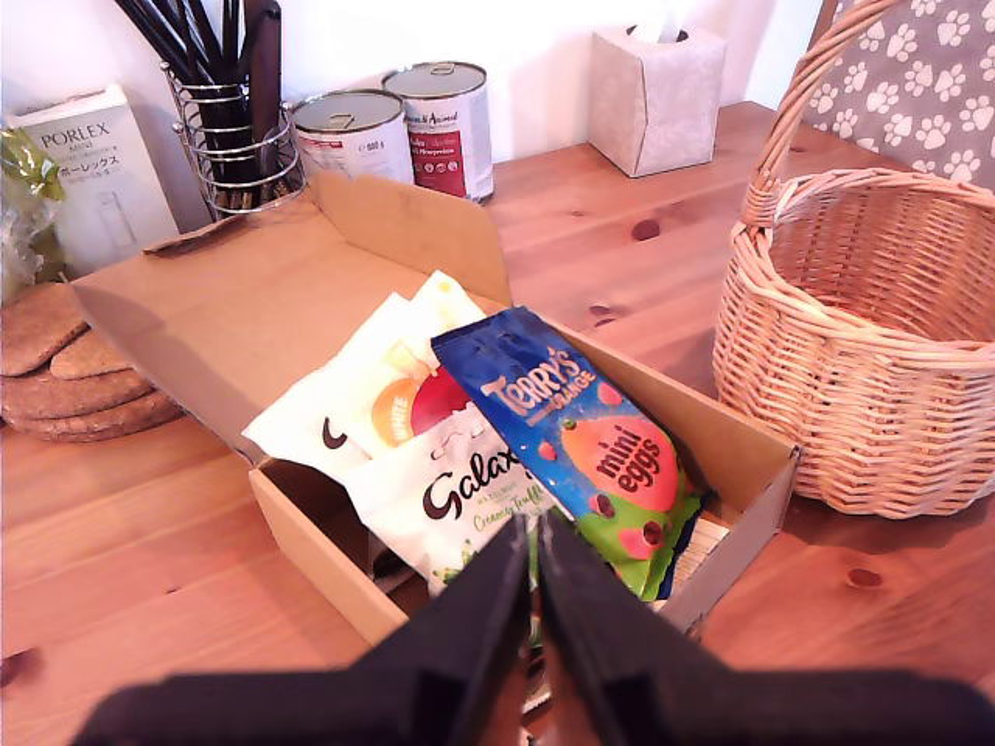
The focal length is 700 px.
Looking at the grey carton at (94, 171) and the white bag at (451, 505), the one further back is the grey carton.
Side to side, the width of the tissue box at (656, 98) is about 6 inches.
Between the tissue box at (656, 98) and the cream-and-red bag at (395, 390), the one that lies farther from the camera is the tissue box.
